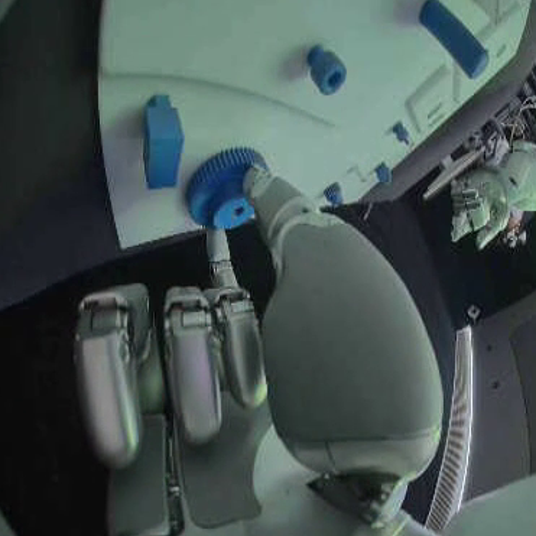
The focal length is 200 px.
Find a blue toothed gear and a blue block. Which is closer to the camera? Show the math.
Blue toothed gear: at (215, 197), depth ≈ 11.8 cm
Blue block: at (162, 149), depth ≈ 5.6 cm
Comparison: 5.6 < 11.8
Closer to the camera: blue block
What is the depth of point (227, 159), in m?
0.10
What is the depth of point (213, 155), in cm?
10.3
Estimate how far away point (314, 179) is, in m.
0.20
